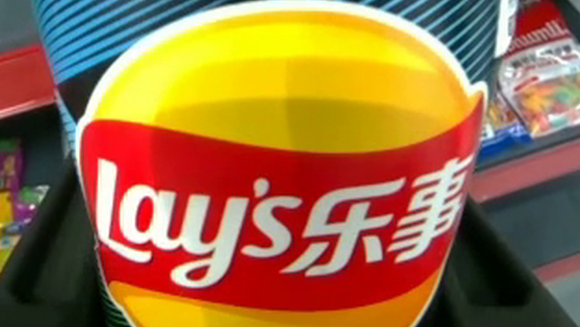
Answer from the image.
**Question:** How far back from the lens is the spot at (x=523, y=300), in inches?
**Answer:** Approximately 2.9 inches.

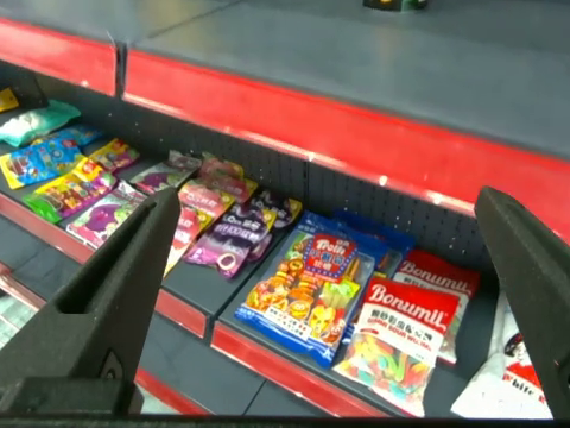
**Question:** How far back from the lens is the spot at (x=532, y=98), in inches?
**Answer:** Approximately 9.2 inches.

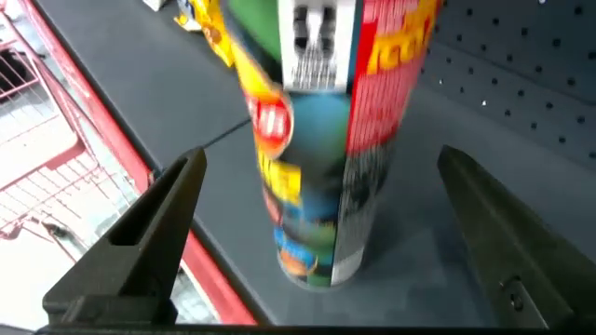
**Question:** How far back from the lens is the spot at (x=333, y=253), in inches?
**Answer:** Approximately 6.2 inches.

